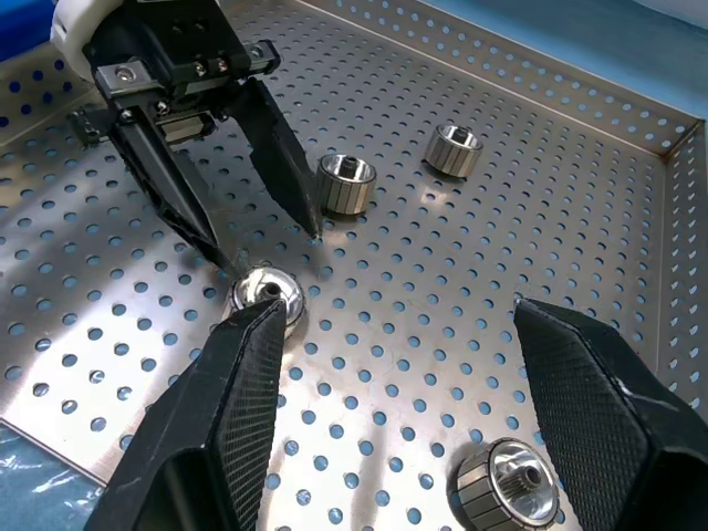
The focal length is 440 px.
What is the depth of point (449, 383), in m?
0.218
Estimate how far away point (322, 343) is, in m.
0.217
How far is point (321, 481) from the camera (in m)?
0.181
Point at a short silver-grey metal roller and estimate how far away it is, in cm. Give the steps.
Position in the image: (454, 152)
Opposite edges: (444, 173), (463, 127)
Apparent size = √((463 − 444)² + (173 − 127)²) = 50 px
True size ≈ 3.5 cm
Depth = focal length × true size / apparent size = 440 × 3.5 / 50 = 30.8 cm
